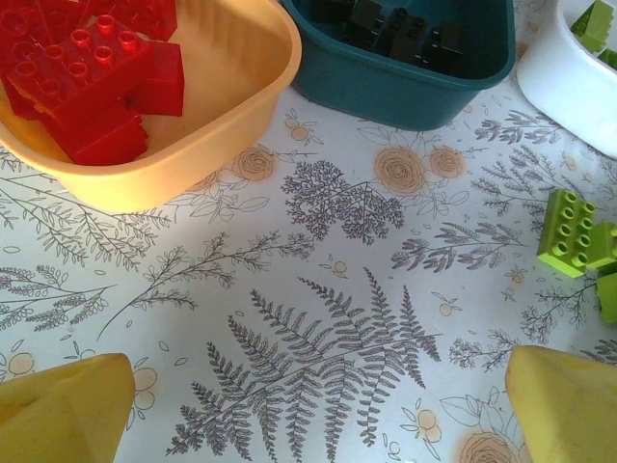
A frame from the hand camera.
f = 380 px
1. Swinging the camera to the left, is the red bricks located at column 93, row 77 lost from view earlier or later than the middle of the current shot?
Later
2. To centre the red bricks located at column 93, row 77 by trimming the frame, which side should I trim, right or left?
Right
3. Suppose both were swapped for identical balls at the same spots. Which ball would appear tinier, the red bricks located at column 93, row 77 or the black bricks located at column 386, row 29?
The black bricks
